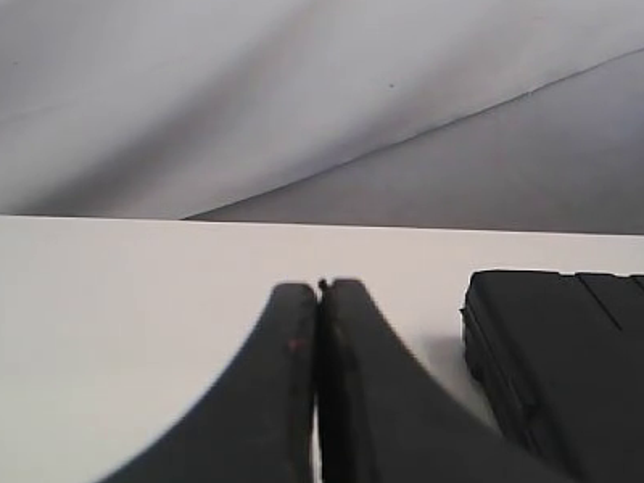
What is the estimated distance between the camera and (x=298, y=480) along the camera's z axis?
0.068m

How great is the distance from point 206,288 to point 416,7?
446mm

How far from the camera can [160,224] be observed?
0.712 m

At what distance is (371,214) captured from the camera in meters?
0.998

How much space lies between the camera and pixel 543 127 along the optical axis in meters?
0.974

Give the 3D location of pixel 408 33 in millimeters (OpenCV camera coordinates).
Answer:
(99, -238, 889)

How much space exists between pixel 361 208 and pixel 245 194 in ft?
0.484

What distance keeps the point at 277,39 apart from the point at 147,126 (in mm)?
179

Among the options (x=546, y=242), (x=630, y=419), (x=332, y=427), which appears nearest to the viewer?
(x=332, y=427)

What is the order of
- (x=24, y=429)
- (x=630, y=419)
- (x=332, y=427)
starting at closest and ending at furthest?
(x=332, y=427), (x=630, y=419), (x=24, y=429)

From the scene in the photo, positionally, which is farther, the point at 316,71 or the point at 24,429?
the point at 316,71

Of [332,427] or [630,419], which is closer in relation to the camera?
[332,427]

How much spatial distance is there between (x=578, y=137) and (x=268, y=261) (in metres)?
0.513

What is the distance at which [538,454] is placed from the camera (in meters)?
0.408

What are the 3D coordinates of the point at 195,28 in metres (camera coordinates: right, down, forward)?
(-0.139, -0.233, 0.848)

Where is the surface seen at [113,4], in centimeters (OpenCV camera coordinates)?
(-22.3, -25.4, 82.7)

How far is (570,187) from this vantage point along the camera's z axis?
3.345ft

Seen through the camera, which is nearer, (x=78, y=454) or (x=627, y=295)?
(x=78, y=454)

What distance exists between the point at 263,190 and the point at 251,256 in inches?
11.91

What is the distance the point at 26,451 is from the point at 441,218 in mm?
669

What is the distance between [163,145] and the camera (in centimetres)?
90.7

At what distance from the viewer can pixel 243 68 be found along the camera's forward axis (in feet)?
2.879

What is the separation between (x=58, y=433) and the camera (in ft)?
1.497
